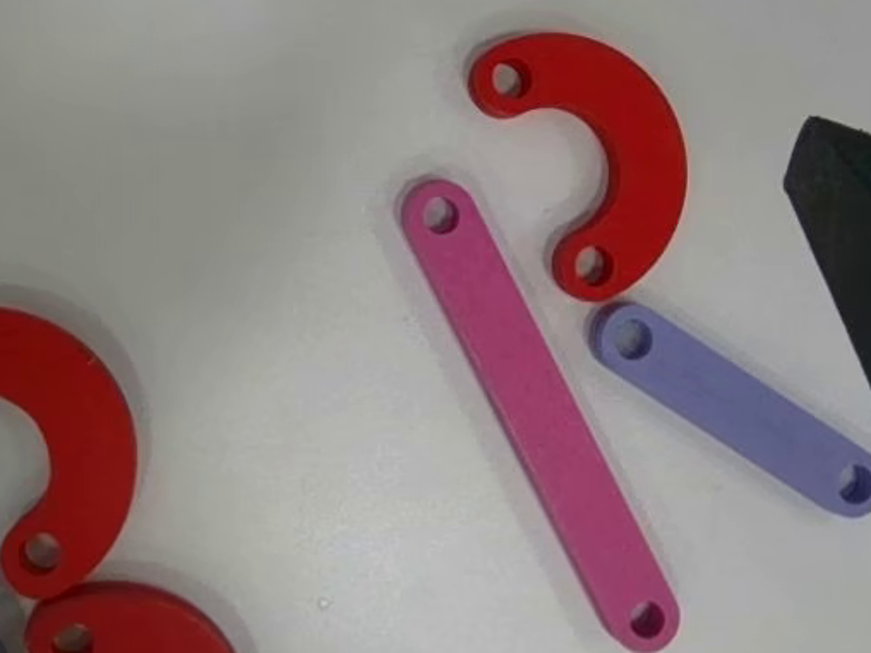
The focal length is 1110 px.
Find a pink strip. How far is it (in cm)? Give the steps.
Pixel: (450, 239)
Edges: (422, 184), (658, 648)
Span in the image = √((658 − 422)² + (648 − 184)²) = 521 px
Physical span ≈ 13.2 cm
Depth = focal length × physical span / span in the image = 1110 × 13.2 / 521 = 28.1 cm
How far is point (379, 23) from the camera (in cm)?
27.5
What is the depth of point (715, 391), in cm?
27.8
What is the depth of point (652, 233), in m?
0.28
